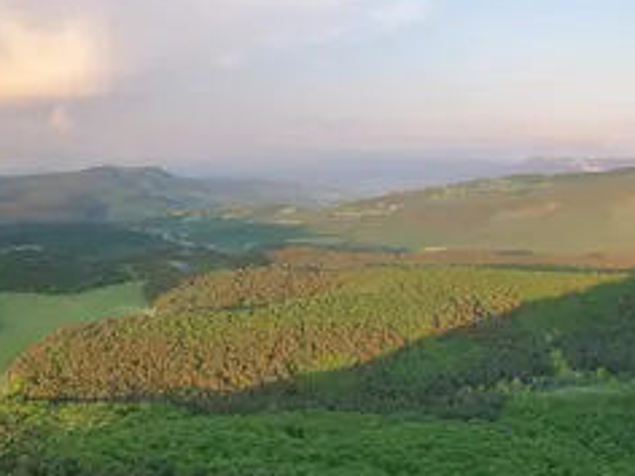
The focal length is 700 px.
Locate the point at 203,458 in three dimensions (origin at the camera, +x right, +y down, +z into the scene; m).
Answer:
(-10.62, 20.94, 62.33)

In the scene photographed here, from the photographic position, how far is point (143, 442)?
6920 centimetres

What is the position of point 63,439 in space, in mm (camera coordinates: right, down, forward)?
(-27541, 22396, 72782)

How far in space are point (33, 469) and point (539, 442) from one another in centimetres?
4940

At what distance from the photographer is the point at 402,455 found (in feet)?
213

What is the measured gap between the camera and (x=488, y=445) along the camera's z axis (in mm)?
67658

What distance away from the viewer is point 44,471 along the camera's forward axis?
5951 centimetres

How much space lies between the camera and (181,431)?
241 feet

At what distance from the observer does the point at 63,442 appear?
71419 mm

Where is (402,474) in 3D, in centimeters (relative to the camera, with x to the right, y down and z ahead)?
(752, 2146, 5968)

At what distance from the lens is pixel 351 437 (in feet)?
235

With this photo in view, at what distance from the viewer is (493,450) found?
2604 inches

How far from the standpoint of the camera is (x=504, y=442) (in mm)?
69057
